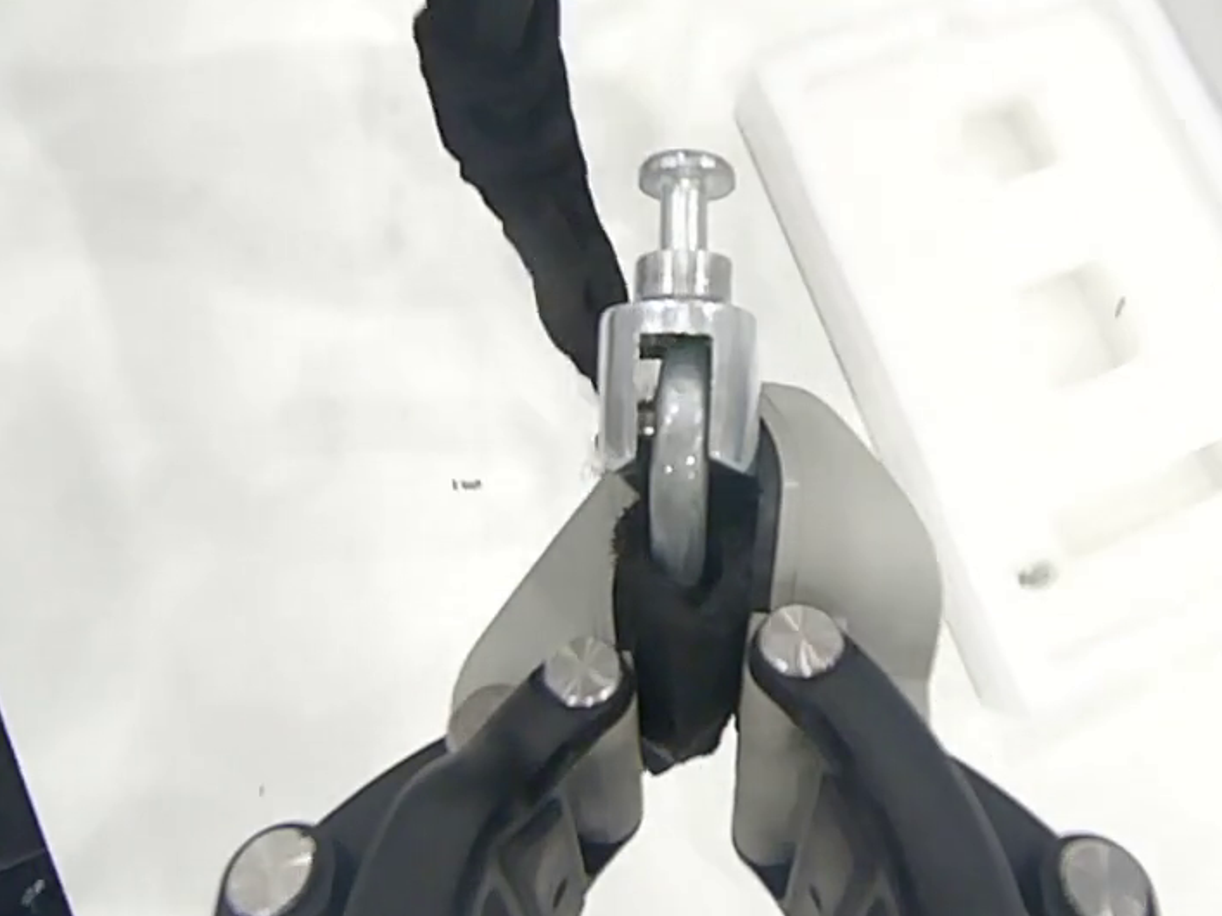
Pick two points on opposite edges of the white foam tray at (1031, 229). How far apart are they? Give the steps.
Actual span ≈ 31.6 cm
Opposite edges: (941, 6), (1205, 638)
Apparent span = sqrt((1205 - 941)^2 + (638 - 6)^2) = 685 px
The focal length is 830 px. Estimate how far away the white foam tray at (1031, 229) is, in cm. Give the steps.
Depth = focal length * actual span / apparent span = 830 * 31.6 / 685 = 38.3 cm
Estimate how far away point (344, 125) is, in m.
0.382
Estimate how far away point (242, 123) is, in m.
0.377
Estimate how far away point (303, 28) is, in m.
0.387
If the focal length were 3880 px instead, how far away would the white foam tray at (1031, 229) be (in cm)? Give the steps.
Depth = focal length * actual span / apparent span = 3880 * 31.6 / 685 = 179.0 cm
